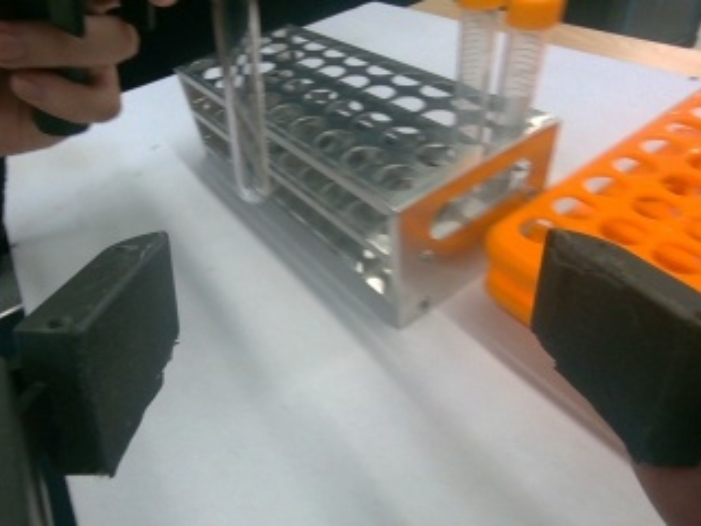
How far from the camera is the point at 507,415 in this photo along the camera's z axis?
0.659 ft

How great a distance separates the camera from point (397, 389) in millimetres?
215

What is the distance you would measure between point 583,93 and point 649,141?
16.3 cm

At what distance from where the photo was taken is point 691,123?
255 millimetres

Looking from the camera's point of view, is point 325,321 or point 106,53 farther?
point 325,321

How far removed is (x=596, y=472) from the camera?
0.597 ft

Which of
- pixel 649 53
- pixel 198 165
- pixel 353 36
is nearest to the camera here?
pixel 198 165

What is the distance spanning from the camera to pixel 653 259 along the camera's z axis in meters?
0.192

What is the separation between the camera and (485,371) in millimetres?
217

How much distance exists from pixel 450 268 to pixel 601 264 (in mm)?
153

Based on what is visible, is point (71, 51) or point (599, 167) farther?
point (599, 167)

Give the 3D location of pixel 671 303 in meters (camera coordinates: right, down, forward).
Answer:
(0.046, 0.006, 0.071)

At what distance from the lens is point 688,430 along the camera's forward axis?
0.073m

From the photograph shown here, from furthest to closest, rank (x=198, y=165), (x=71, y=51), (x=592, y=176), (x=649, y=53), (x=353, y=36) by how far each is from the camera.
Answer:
(x=353, y=36) > (x=649, y=53) > (x=198, y=165) > (x=592, y=176) > (x=71, y=51)

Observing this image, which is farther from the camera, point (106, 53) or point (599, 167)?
point (599, 167)

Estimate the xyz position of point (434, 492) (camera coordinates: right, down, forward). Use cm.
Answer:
(3.1, 8.6, 18.1)

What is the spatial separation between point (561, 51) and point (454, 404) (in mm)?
386

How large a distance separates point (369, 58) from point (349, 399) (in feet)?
0.693

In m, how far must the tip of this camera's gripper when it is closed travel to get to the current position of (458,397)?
0.118

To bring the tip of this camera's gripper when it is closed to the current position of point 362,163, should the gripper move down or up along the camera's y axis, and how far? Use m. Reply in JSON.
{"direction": "up", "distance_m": 0.052}

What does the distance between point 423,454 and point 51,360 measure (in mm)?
162

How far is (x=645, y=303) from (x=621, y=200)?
0.164 m

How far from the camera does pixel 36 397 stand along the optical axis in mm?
59

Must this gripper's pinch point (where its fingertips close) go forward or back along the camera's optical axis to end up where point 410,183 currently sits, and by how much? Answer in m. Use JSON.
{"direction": "forward", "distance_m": 0.090}

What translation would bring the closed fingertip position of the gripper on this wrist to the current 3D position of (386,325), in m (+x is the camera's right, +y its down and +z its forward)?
(0.016, 0.025, 0.129)

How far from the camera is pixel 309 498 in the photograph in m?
0.183

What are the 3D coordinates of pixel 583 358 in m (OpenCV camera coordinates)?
(0.042, 0.017, 0.088)
